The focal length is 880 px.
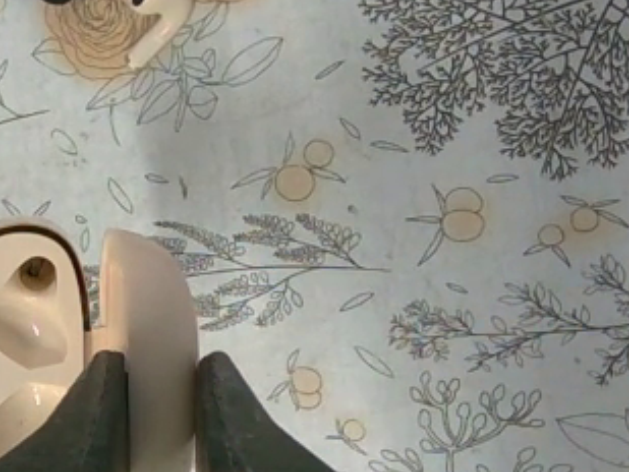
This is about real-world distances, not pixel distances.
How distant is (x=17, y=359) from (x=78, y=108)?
0.447 ft

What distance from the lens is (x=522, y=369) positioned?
0.25 meters

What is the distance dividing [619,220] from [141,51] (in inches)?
5.40

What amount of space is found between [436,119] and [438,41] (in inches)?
0.79

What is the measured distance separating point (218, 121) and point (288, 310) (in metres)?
0.06

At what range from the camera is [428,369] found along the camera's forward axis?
0.852ft

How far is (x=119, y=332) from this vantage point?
13.8cm

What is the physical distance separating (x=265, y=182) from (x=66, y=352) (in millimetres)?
119

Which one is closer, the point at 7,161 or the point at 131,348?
the point at 131,348

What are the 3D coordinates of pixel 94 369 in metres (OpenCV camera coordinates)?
(-0.033, 0.020, 0.128)

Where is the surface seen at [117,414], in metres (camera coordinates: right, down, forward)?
(-0.027, 0.024, 0.115)

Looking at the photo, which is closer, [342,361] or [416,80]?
[416,80]

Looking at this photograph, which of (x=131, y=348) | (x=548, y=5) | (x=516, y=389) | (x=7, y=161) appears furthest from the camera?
(x=7, y=161)

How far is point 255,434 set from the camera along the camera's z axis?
4.05 inches

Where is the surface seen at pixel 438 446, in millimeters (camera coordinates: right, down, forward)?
(35, 62, 264)

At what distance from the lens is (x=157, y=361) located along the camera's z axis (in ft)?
0.45

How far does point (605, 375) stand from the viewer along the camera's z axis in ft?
0.82

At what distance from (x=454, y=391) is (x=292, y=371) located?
4.7 cm

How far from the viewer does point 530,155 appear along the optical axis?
0.24m

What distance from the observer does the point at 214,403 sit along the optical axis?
114mm

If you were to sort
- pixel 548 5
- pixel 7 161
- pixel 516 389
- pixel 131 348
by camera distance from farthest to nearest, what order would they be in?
pixel 7 161
pixel 516 389
pixel 548 5
pixel 131 348

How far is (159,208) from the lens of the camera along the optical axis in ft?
0.88

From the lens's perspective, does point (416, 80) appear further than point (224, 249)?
No
